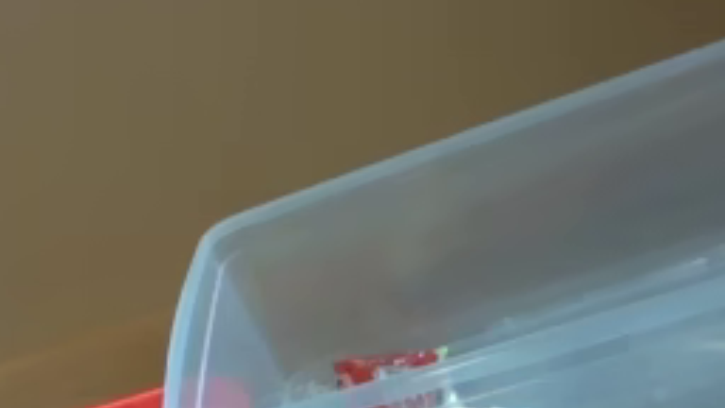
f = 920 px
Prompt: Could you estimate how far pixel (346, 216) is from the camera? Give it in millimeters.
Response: 435 mm

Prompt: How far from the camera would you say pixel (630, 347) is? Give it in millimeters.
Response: 274 mm

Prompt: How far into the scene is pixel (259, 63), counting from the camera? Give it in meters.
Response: 0.581 m

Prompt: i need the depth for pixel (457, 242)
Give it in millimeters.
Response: 448 mm

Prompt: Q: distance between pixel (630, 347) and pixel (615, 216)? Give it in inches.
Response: 7.3 in

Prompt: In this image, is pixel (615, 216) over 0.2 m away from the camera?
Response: yes

